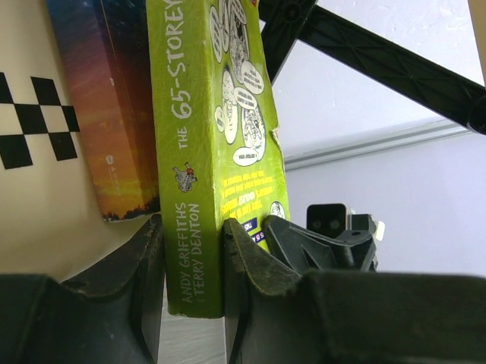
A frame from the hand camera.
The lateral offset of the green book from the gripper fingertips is 2.3 cm right.
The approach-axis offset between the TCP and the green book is 2.6 cm.
